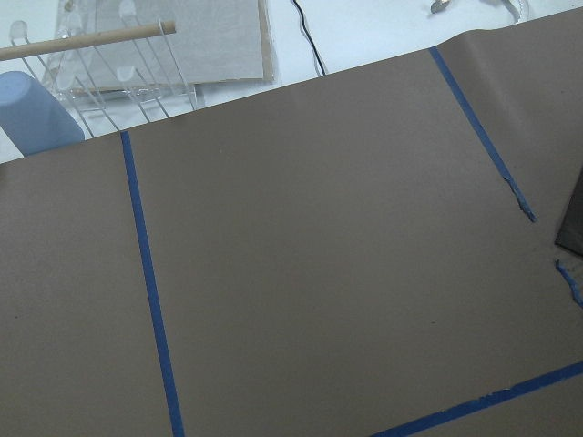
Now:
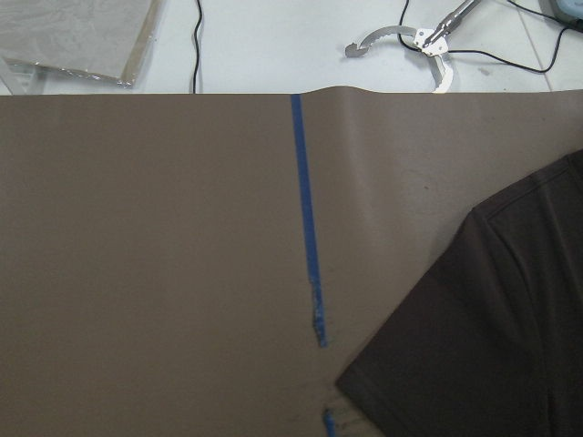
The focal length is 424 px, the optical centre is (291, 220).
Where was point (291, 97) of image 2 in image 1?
[429, 51]
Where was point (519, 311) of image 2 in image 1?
out of view
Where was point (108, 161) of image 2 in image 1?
[318, 132]
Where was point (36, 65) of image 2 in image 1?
[195, 83]
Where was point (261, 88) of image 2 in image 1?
[374, 56]
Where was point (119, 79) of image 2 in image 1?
[263, 79]
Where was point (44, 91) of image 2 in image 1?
[206, 104]
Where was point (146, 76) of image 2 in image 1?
[279, 72]
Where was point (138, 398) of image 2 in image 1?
[420, 285]
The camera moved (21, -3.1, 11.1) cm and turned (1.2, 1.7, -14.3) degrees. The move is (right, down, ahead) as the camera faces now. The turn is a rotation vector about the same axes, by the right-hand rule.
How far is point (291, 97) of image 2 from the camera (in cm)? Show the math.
In image 1: (429, 51)
Lens distortion: small
Corrected for the turn = (429, 51) rotated by (-1.2, -1.7, 14.3) degrees = (450, 100)
Shift in x = 450 - 291 = 159 px
Pixels from centre = 450 - 291 = 159 px
Depth = (focal length * move right - pixels from centre * move ahead) / shift = (424 * 21 - 159 * 11.1) / 159 = (8904 - 1764.9) / 159 = 7139.1 / 159 = 44.9 cm
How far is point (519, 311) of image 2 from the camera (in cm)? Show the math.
In image 1: out of view, so can't triangulate
Depth ~ 37.3 cm
